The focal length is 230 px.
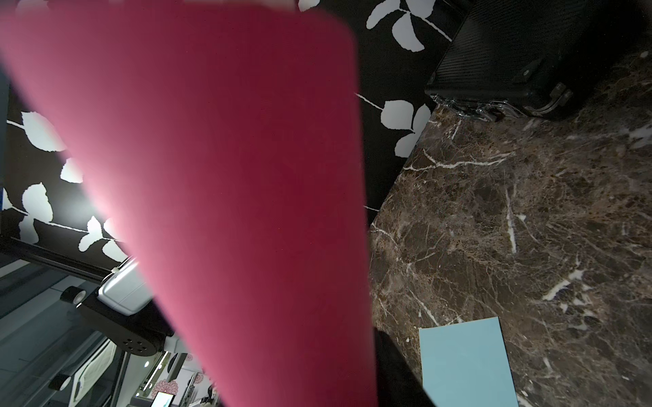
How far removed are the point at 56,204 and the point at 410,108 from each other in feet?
3.22

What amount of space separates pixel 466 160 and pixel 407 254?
187 mm

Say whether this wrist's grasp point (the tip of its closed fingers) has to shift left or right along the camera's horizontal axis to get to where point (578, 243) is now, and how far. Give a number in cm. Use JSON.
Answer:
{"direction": "right", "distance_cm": 23.8}

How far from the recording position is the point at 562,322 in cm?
20.2

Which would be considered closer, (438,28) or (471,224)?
(471,224)

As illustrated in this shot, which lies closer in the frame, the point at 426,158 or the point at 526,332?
the point at 526,332

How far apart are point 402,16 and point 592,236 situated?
56.1 cm

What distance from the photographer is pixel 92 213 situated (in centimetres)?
63.2

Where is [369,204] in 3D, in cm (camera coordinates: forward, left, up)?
(68.3, -14.1, 1.5)

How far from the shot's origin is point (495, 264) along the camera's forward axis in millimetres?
276

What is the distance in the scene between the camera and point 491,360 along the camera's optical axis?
24.2 centimetres

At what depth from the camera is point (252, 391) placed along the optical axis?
6.2 cm

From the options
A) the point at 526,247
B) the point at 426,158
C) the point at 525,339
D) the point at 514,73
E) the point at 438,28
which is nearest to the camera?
the point at 525,339

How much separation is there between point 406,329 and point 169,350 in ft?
1.22

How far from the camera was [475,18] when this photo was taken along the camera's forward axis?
40.9 centimetres

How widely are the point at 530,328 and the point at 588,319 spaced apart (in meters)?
0.04

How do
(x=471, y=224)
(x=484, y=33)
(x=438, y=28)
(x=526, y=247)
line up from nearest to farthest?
(x=526, y=247) → (x=471, y=224) → (x=484, y=33) → (x=438, y=28)

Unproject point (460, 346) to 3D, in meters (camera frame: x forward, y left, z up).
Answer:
(0.277, -0.168, -0.156)

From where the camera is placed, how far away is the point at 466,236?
330mm

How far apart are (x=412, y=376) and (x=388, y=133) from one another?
2.037 feet

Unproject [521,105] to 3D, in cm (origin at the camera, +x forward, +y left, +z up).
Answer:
(27.2, -23.7, 11.6)

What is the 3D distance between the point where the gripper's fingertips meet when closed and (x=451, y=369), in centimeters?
27.4

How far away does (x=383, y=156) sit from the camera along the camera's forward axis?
25.20 inches

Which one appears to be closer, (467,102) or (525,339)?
(525,339)

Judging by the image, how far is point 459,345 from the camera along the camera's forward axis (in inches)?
11.00

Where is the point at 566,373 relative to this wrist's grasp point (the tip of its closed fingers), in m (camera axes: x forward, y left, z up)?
(0.093, -0.201, -0.076)

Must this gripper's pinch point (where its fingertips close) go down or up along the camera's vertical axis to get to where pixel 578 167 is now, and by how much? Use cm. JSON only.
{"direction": "up", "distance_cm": 9.1}
